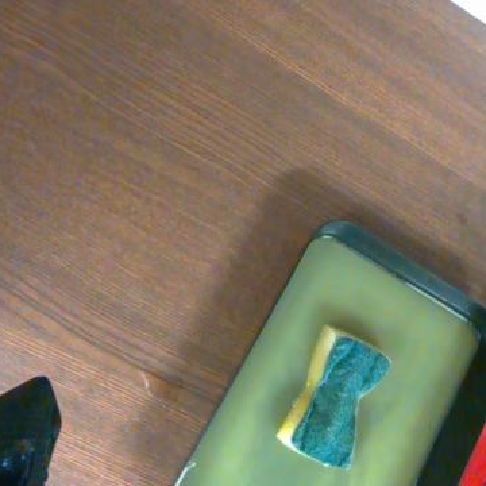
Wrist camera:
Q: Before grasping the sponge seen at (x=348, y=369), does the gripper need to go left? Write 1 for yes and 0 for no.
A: 0
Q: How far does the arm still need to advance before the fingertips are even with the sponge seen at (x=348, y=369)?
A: 7 inches
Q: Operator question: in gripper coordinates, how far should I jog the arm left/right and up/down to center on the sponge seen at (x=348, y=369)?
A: 2 inches to the right and 6 inches down
